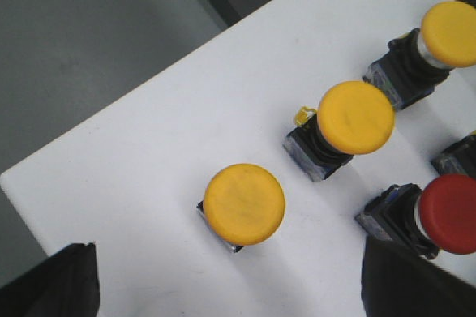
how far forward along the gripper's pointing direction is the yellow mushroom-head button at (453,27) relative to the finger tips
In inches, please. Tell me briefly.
About 5.0 inches.
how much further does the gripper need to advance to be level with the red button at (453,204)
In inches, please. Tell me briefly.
Close to 3.0 inches.
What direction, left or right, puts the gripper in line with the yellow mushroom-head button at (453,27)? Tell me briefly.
Right, that's it.
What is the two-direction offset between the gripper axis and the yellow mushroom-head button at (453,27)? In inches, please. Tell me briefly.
Shift 4.7 inches right and 2.8 inches up.
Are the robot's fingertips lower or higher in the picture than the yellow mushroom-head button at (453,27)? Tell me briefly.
In the picture, the robot's fingertips appear lower than the yellow mushroom-head button at (453,27).
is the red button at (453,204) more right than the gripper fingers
yes
